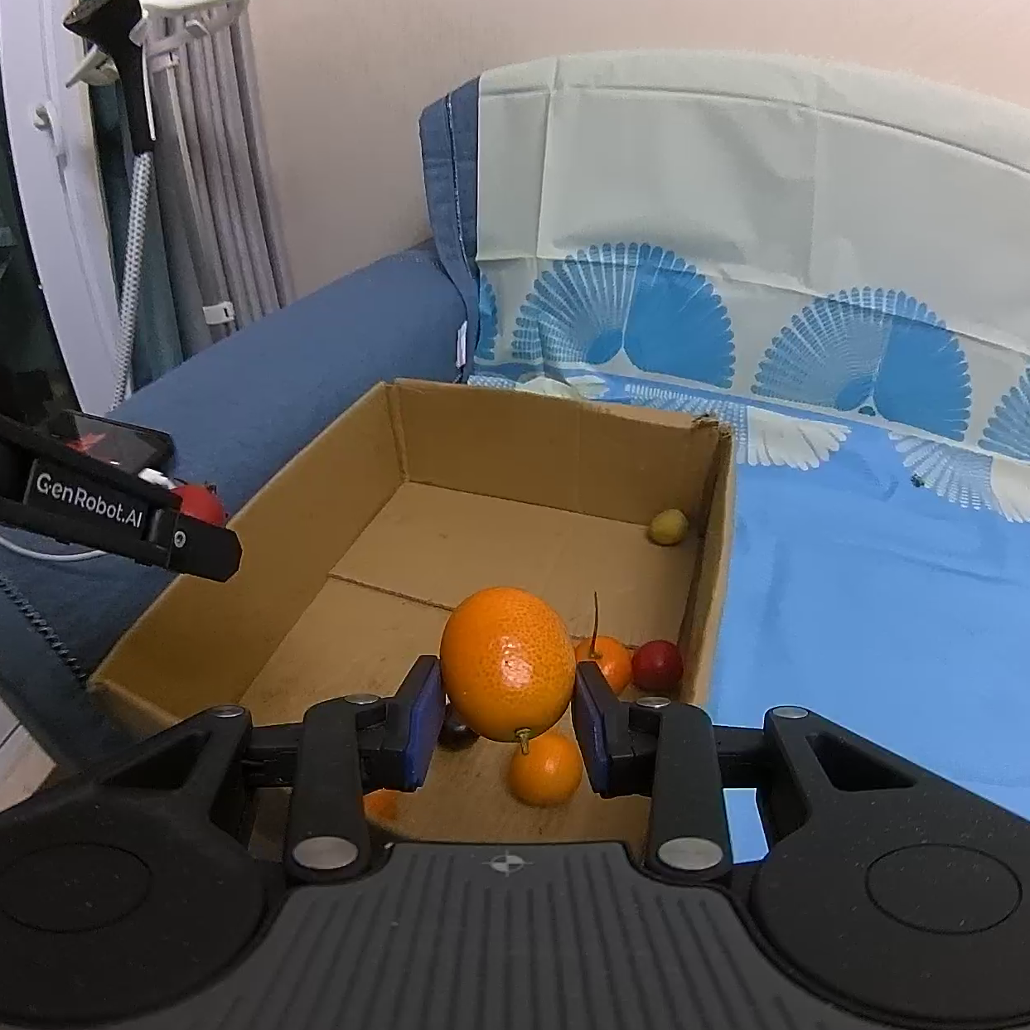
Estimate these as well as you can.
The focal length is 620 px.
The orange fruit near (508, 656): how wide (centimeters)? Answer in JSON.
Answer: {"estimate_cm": 3.0}
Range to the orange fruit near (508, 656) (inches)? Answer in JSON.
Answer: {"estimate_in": 5.2}
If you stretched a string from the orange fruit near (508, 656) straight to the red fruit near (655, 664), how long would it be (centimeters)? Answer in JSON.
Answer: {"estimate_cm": 24.7}
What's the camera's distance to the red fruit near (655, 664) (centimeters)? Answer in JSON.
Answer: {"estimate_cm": 35.6}
